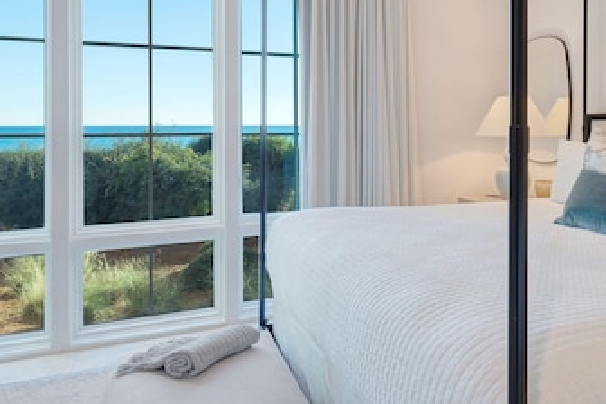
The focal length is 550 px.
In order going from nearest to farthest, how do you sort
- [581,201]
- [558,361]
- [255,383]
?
1. [558,361]
2. [255,383]
3. [581,201]

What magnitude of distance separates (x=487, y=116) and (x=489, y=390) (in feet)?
8.82

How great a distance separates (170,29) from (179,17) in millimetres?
90

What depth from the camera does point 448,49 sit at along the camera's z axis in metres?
3.51

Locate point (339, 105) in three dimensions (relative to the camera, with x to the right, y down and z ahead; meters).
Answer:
(0.23, -0.57, 3.19)

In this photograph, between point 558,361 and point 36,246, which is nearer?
point 558,361

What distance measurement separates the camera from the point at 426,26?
11.3ft

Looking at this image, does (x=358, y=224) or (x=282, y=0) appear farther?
(x=282, y=0)

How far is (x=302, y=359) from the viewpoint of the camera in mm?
1876

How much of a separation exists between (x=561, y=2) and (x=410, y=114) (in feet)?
3.88

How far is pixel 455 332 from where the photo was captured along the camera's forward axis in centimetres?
103

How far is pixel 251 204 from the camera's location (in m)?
3.46

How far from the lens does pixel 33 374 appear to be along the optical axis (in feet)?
9.64

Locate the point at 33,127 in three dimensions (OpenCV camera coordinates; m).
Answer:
(-1.37, -0.41, 3.07)

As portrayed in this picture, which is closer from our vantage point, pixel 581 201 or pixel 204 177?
pixel 581 201

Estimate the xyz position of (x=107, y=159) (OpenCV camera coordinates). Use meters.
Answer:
(-1.04, -0.25, 3.20)

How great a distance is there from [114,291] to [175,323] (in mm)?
379

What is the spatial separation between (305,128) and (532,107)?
1436 millimetres

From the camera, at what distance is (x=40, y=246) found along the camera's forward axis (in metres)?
3.12

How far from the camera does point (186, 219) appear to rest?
3.36 m

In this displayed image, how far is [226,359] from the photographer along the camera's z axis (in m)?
1.77

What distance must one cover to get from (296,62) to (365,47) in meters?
0.45

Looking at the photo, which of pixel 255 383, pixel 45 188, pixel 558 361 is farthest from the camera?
pixel 45 188
